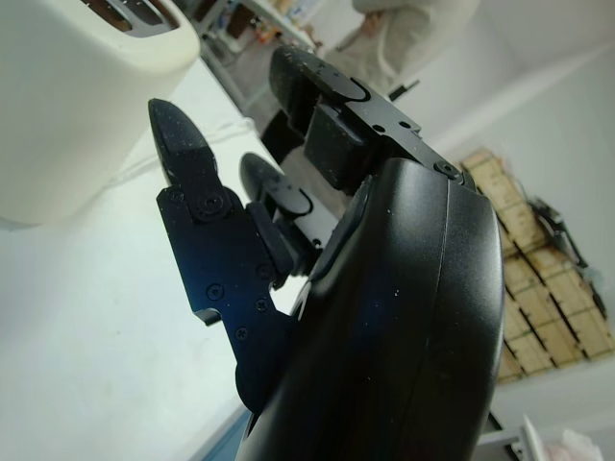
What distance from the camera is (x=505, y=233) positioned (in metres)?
3.00

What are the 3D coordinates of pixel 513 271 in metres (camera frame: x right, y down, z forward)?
(2.194, 0.454, 2.954)

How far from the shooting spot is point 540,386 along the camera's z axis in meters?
2.96

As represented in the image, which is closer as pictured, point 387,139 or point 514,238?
point 387,139

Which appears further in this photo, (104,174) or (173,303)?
(173,303)

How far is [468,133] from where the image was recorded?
10.246 ft

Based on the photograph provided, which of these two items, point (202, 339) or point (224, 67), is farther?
point (224, 67)

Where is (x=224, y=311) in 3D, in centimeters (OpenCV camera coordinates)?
(-1.8, 2.0, 7.0)

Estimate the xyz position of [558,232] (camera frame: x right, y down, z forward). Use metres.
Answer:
(2.515, 0.057, 2.775)

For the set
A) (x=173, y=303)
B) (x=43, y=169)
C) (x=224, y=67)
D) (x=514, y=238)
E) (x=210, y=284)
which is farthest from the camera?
(x=514, y=238)

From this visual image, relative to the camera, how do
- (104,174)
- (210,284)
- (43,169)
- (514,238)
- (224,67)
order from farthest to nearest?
(514,238) → (224,67) → (104,174) → (43,169) → (210,284)

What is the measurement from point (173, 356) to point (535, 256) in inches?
141.42

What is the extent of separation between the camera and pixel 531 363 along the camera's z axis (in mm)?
2971

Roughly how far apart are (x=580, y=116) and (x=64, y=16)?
13.162 feet

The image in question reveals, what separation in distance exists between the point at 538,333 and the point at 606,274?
93.4 centimetres

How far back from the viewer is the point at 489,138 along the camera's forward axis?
305.1cm

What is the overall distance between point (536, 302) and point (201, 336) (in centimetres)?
364.0

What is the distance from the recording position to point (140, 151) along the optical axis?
33.6 centimetres

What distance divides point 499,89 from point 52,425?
405.3 centimetres

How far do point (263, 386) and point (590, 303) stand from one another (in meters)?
3.88

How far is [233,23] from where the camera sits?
2.79 meters

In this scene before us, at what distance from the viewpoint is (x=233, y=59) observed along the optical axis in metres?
2.77

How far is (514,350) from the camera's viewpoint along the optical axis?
3015mm
